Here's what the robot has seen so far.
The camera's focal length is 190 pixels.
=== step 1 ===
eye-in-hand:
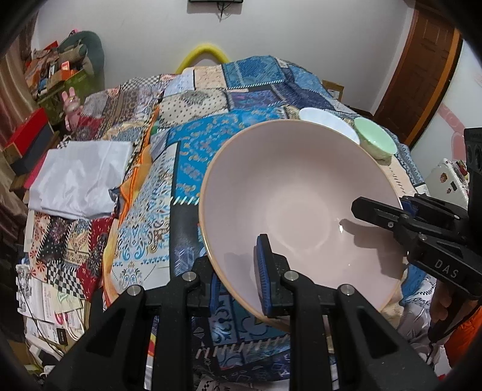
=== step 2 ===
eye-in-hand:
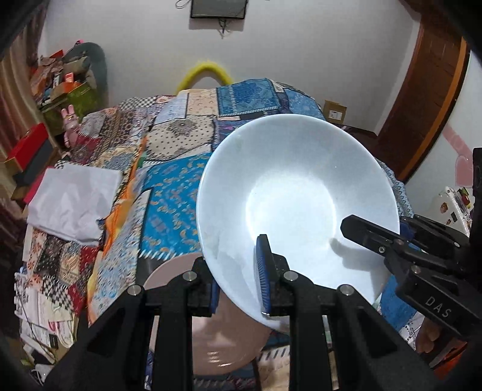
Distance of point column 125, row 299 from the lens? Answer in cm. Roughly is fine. 6 centimeters
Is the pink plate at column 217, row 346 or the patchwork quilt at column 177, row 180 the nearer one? the pink plate
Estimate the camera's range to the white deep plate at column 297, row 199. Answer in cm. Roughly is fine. 15 centimeters
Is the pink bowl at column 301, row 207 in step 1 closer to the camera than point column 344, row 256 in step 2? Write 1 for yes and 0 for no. 0
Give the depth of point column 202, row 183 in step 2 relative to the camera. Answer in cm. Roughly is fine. 9 centimeters
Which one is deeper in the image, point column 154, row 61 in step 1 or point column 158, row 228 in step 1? point column 154, row 61 in step 1
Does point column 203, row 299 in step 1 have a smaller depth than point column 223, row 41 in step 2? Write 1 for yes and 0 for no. 1
